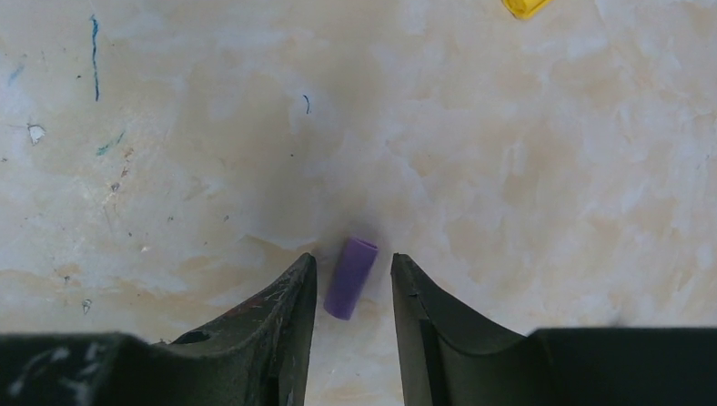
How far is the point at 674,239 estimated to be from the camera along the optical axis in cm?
21.6

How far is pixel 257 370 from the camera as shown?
0.208ft

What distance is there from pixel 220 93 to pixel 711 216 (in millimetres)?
272

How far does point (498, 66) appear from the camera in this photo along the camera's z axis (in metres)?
0.16

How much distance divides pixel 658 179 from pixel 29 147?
0.27 meters

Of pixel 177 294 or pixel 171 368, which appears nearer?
pixel 171 368

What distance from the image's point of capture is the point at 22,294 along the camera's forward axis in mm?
124

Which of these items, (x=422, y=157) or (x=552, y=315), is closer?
(x=422, y=157)

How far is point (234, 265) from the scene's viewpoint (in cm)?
14.3

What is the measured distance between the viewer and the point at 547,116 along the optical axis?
0.578ft

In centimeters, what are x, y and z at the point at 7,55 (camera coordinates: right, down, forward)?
(-10.1, -4.2, 11.5)

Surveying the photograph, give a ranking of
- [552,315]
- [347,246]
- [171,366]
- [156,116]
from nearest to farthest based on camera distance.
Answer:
[171,366], [156,116], [347,246], [552,315]

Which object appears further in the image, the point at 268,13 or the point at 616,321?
the point at 616,321

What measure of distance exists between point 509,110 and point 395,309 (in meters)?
0.10

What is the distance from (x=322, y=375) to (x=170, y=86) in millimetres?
122

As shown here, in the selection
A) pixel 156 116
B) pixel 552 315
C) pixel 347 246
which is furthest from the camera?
pixel 552 315

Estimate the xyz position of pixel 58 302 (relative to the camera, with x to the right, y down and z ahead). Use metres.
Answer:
(-0.097, 0.032, 0.128)

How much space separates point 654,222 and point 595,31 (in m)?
0.11

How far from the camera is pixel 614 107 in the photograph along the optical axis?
0.19 metres

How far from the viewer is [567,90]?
17.7cm

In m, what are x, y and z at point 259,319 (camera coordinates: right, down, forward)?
(-0.021, 0.025, 0.084)

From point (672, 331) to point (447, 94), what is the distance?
13.7cm

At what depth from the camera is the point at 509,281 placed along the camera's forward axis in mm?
184
